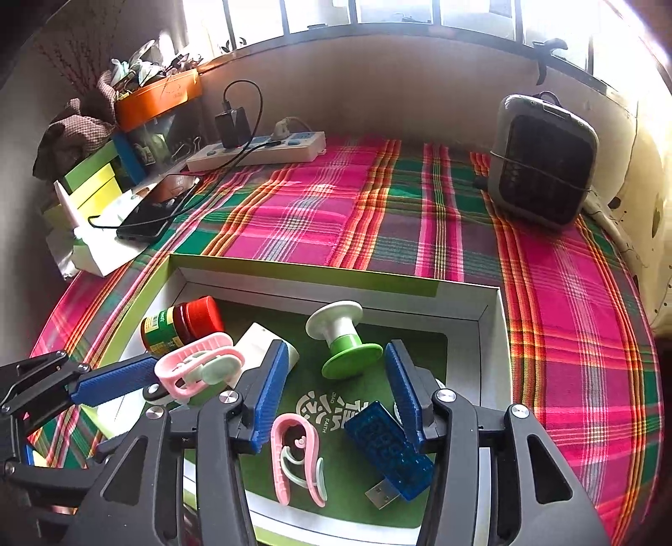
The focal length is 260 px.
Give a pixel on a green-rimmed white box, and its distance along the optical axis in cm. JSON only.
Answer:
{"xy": [319, 273], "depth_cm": 15.5}

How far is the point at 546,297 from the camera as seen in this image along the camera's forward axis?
15.8cm

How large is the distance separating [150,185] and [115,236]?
0.257m

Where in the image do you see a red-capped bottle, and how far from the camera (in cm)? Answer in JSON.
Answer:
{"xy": [181, 324], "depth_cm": 14.1}

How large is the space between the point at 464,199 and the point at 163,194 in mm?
403

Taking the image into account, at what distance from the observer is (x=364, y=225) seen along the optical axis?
0.754ft

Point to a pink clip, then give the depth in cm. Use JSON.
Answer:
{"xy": [194, 370], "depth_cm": 10.9}

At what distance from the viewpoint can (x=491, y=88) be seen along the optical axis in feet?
0.860

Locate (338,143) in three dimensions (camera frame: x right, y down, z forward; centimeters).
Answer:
(0.7, -23.0, 38.6)

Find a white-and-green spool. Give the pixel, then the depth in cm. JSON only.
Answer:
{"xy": [342, 345], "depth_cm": 12.6}

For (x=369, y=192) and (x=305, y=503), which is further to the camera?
(x=369, y=192)

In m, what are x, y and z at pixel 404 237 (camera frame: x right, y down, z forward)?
(0.060, -0.038, 0.215)

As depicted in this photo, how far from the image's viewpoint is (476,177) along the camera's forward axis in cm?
28.0

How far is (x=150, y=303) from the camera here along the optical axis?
0.165 meters

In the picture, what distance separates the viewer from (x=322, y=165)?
0.327 m

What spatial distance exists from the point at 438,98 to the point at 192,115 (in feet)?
1.768

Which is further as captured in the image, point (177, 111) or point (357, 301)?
point (177, 111)

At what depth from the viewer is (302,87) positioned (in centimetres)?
38.4

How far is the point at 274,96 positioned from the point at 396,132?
25.7 centimetres

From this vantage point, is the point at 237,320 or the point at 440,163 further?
the point at 440,163

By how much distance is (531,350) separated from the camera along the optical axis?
5.24 inches

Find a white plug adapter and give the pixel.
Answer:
(261, 349)
